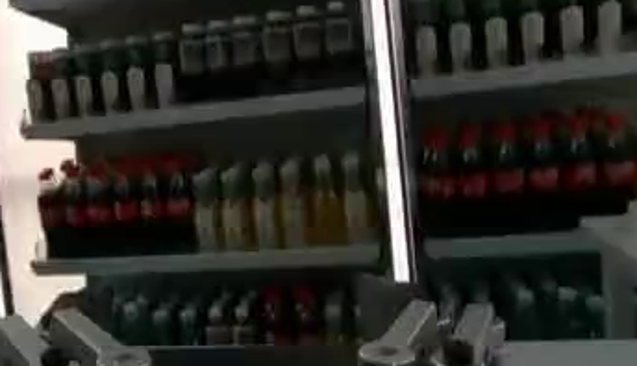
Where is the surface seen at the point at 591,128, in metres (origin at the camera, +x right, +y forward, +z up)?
(0.571, 1.401, 0.117)

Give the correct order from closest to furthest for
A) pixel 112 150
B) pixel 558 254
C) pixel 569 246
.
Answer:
pixel 569 246 → pixel 558 254 → pixel 112 150

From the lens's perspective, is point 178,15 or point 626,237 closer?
point 626,237

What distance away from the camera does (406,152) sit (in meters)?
1.293

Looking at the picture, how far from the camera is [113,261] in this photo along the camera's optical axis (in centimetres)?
148.6

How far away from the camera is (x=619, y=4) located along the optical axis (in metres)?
1.375

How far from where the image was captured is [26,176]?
219.2 centimetres

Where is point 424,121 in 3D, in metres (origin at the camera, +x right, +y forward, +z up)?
(0.268, 1.654, 0.162)

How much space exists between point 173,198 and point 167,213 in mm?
39

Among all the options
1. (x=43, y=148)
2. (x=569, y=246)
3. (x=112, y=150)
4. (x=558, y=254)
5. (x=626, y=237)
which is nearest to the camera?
(x=626, y=237)

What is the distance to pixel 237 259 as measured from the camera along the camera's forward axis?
1448 millimetres

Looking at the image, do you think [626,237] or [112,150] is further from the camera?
[112,150]

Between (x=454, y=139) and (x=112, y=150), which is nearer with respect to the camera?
(x=454, y=139)

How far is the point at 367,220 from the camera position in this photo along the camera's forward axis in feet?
4.716

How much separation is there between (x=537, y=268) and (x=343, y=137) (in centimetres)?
60.1

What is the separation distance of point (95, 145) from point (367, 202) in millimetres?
909

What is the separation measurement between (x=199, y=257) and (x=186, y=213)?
0.376 feet

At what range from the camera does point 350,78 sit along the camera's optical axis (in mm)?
1477

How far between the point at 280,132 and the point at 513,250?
0.721 metres

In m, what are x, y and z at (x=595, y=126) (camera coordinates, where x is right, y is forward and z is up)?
(0.583, 1.413, 0.122)

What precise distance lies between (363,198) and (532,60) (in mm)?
470

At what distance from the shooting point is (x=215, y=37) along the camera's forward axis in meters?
1.468

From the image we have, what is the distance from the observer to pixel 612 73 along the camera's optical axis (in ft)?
4.480
